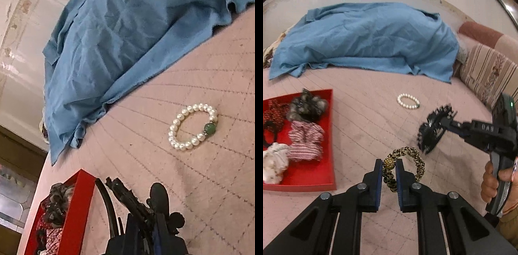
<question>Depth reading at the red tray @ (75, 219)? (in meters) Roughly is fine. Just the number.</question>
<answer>0.30</answer>
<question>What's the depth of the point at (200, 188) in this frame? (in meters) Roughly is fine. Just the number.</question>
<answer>0.18</answer>
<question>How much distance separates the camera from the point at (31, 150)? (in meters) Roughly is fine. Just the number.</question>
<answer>1.31</answer>
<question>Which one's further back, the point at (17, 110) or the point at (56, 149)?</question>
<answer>point at (17, 110)</answer>
